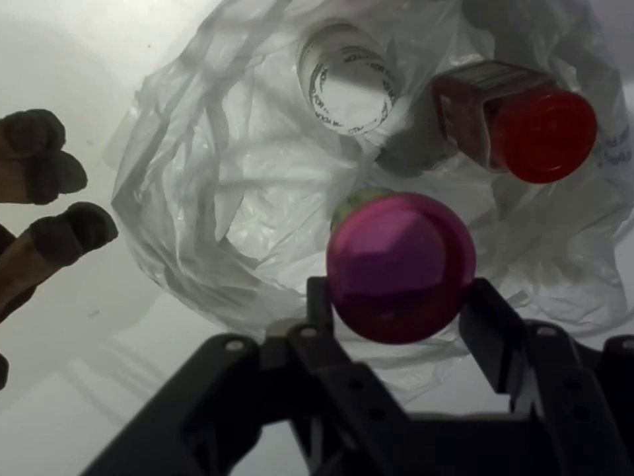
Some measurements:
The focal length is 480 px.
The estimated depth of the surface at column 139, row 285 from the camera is 36 cm.
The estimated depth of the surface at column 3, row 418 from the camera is 40 cm.
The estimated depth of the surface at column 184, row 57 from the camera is 25 cm.
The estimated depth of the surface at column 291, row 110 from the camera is 31 cm.
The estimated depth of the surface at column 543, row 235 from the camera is 33 cm.
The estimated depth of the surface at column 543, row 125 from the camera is 22 cm.
